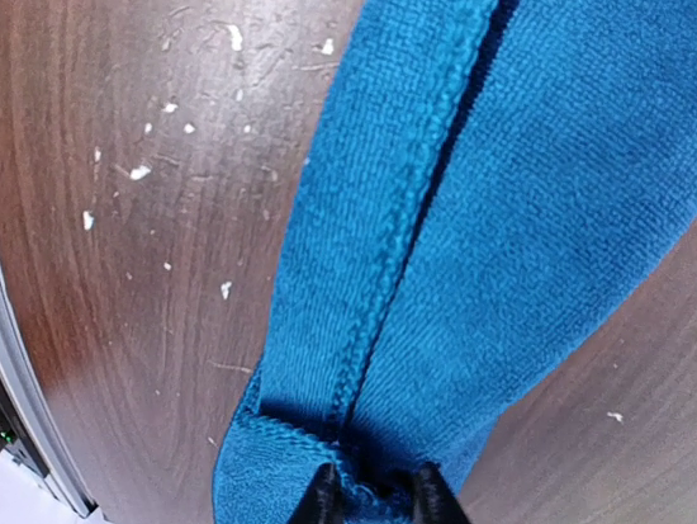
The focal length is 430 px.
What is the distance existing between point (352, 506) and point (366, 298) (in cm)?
5.0

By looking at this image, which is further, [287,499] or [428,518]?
[287,499]

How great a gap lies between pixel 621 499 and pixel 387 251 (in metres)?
0.15

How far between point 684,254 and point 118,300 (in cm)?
17.3

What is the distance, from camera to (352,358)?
8.7cm

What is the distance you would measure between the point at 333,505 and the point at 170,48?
0.11 m

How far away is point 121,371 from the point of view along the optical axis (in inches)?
6.45

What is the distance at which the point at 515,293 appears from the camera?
7.3 cm

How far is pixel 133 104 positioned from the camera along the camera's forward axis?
0.317ft

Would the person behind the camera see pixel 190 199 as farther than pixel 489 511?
No

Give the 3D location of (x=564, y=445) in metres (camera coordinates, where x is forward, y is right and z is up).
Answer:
(0.122, 0.071, -0.062)

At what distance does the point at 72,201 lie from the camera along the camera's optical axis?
0.394 ft

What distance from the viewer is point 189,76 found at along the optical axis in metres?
0.09

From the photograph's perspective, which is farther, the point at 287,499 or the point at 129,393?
the point at 129,393

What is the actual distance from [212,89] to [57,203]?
78 mm

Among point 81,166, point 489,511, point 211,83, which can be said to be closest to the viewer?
point 211,83

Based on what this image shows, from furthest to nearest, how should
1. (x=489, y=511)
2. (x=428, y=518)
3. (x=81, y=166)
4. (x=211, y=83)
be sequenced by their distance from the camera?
1. (x=489, y=511)
2. (x=81, y=166)
3. (x=211, y=83)
4. (x=428, y=518)

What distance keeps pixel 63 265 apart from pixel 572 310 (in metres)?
0.16

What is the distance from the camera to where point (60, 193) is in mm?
120

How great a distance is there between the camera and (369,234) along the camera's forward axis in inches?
2.97

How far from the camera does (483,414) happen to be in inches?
3.33

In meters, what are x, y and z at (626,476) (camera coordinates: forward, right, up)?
(0.125, 0.104, -0.082)

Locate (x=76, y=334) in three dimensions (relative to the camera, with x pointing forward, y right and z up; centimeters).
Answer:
(16.0, -11.8, -3.2)
